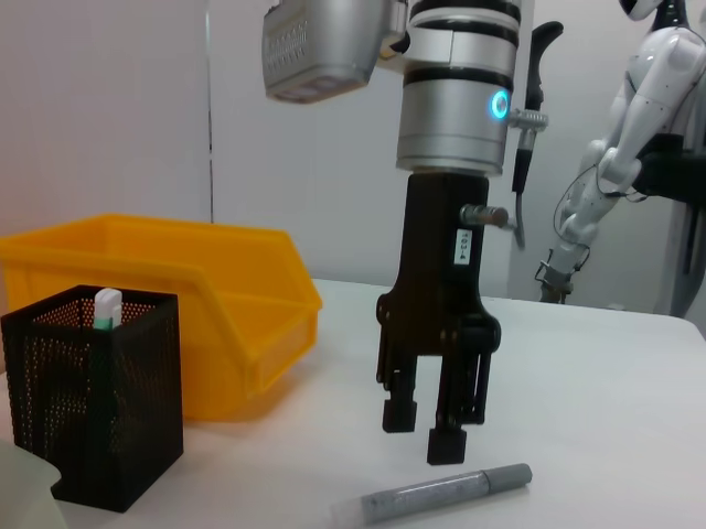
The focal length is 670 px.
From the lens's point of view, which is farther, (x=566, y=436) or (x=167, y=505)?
(x=566, y=436)

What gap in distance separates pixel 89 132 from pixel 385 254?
0.397 meters

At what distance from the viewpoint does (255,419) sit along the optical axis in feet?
1.659

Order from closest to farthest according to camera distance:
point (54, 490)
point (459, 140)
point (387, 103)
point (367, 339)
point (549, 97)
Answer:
1. point (459, 140)
2. point (54, 490)
3. point (367, 339)
4. point (387, 103)
5. point (549, 97)

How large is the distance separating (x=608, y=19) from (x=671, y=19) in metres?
0.491

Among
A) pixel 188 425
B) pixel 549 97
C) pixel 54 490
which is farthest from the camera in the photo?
pixel 549 97

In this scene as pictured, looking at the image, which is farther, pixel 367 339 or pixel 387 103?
pixel 387 103

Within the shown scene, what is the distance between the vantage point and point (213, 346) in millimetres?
466

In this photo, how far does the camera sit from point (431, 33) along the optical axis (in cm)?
30.9

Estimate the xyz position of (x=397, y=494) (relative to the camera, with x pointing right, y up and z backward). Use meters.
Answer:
(0.030, -0.133, -0.394)

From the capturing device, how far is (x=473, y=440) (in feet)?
1.589

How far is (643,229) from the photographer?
7.942 feet

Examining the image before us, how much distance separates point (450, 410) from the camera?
0.330 metres

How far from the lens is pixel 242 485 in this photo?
1.382 ft

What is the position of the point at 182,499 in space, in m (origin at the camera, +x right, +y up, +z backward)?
(-0.097, -0.139, -0.405)

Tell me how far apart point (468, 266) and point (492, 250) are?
0.556 metres

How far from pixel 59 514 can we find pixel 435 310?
0.191 m

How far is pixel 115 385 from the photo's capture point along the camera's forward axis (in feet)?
1.210

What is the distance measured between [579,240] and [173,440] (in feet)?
5.707

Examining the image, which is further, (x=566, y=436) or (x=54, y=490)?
(x=566, y=436)

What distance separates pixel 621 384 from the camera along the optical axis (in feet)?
1.928

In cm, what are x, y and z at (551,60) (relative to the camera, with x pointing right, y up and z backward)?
(73.4, 74.3, -242.4)

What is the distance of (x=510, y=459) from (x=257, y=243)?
0.269 m
